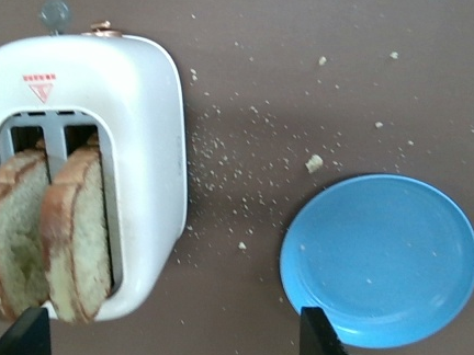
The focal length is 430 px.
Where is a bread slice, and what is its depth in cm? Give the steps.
Position in the image: (3, 243)
Edge pixels: (6, 318), (8, 160)
Size in pixels = √((8 − 6)² + (318 − 160)²) = 158 px
Actual size ≈ 10.4 cm
Distance = focal length × actual size / size in pixels = 430 × 10.4 / 158 = 28.3 cm
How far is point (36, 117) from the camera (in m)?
0.306
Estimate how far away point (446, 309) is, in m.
0.448
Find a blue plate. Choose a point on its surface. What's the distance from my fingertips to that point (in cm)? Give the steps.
Where the fingertips would meet: at (176, 316), depth ≈ 16.4 cm
Blue plate: at (381, 252), depth ≈ 45.5 cm
Ahead = object depth − fingertip depth = 45.5 − 16.4 = 29.1 cm
Right of the fingertips ≈ 20.2 cm
Down from the fingertips ≈ 4.2 cm
Straight-line distance = √(ahead² + right² + down²) = √(29.1² + 20.2² + 4.2²) = 35.7 cm
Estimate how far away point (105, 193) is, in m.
0.316
